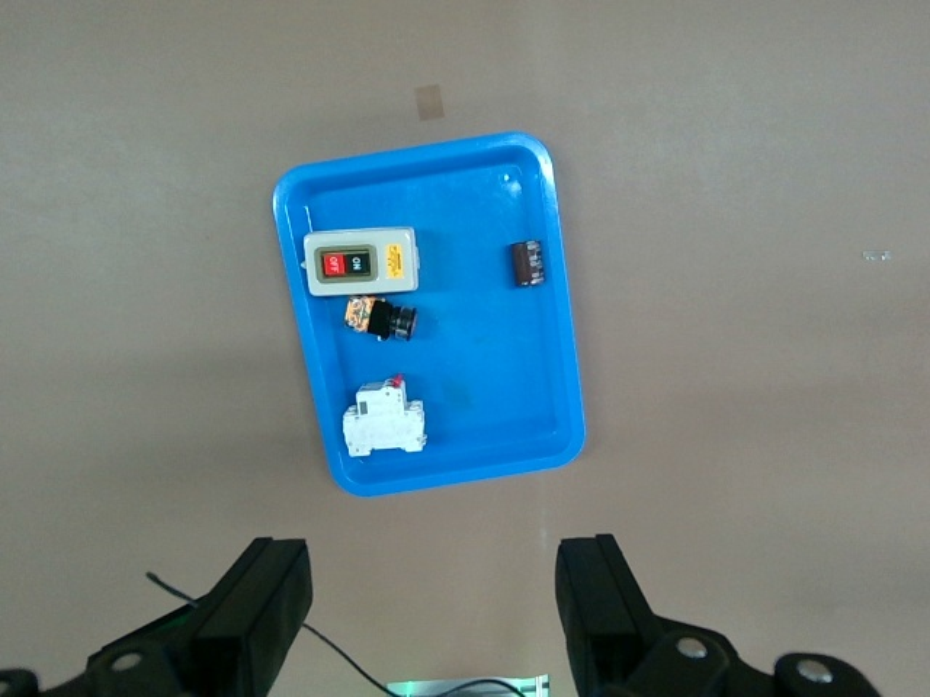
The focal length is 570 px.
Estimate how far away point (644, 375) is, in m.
0.594
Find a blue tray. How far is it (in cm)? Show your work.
Pixel: (488, 362)
Edge pixels: (406, 150), (459, 482)
Apparent span = sqrt((459 - 406)^2 + (482 - 150)^2) = 336 px
True span: about 33.2 cm
Distance from the camera = focal length * true span / apparent span = 570 * 33.2 / 336 = 56.3 cm
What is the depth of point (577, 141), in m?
0.545
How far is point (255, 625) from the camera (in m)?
0.140
